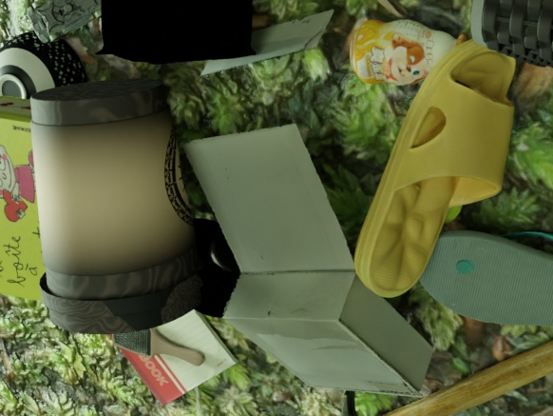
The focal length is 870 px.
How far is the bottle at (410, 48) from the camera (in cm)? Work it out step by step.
Opposite edges: (348, 42), (459, 42)
True size ≈ 10.6 cm
Size in the image = 459 - 348 = 111 px
Depth = focal length · true size / size in the image = 870 · 10.6 / 111 = 83.1 cm
